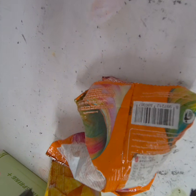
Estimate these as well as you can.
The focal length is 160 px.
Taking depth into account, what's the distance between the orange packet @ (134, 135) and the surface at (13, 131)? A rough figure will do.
Around 26 cm.
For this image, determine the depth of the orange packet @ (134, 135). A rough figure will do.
Roughly 12 cm from the viewpoint.
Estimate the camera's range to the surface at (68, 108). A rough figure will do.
Estimated at 22 cm.
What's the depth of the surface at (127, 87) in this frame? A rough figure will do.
Roughly 14 cm.
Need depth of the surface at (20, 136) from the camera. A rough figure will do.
Maybe 30 cm.
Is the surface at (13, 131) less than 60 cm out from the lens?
Yep
